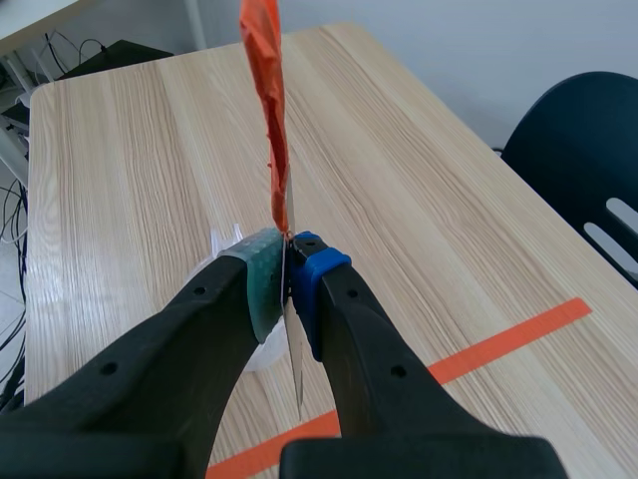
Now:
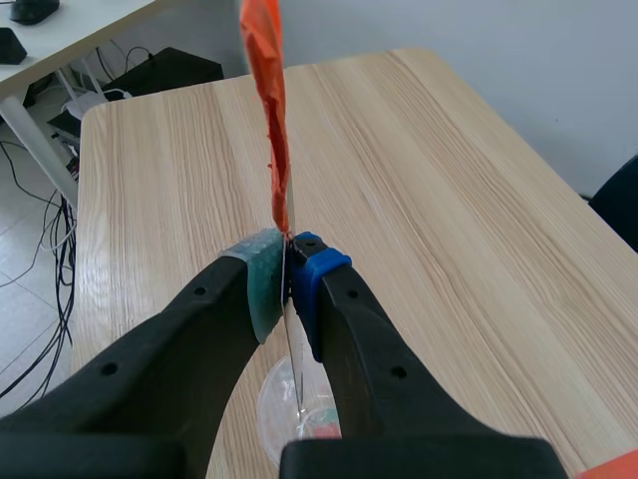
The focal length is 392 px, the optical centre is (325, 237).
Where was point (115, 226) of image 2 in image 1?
[65, 187]
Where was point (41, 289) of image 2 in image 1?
[4, 284]
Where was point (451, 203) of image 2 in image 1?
[370, 152]
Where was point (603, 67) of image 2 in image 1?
[516, 37]
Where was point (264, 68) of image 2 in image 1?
on the gripper
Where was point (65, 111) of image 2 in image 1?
[19, 102]
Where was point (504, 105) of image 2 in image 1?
[438, 78]
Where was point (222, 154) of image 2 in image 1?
[165, 122]
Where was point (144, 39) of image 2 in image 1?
[93, 29]
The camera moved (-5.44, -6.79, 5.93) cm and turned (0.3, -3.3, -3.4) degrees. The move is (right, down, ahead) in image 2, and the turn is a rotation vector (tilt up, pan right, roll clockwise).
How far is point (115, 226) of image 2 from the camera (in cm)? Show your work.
Match in image 1: (65, 187)
Lens distortion: small
Corrected for the turn = (65, 187) rotated by (-0.3, 3.3, 3.4) degrees = (100, 177)
Parallax in y = 177 − 226 = -49 px
Pixels from centre = 177 − 237 = -60 px
Depth = (focal length × move down − pixels from centre × move ahead) / parallax = (392 × (-6.79) − (-60) × 5.93) / (-49) = (-2661.68 − (-355.8)) / (-49) = -2305.88 / (-49) = 47.1 cm
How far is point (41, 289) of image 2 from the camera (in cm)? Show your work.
Match in image 1: (4, 284)
Lens distortion: too large to triangulate
Depth by eye ≈ 123.5 cm
